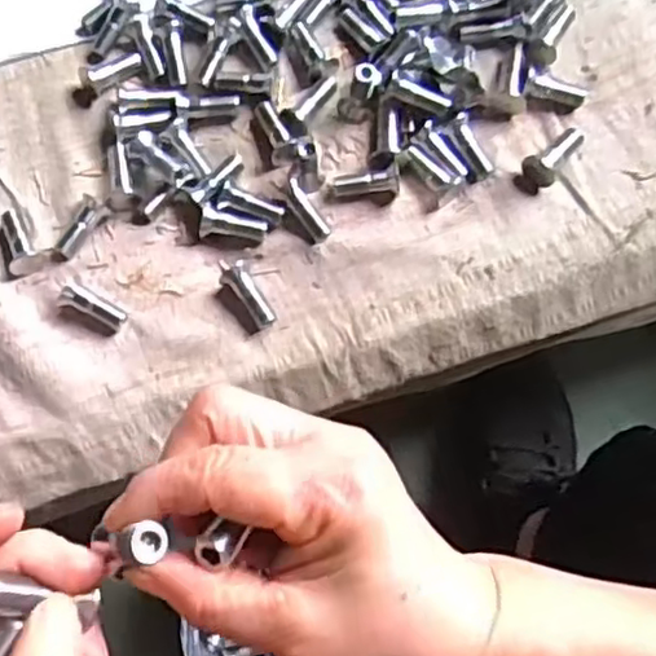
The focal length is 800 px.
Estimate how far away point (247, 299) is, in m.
0.42
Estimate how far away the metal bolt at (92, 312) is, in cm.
42.5
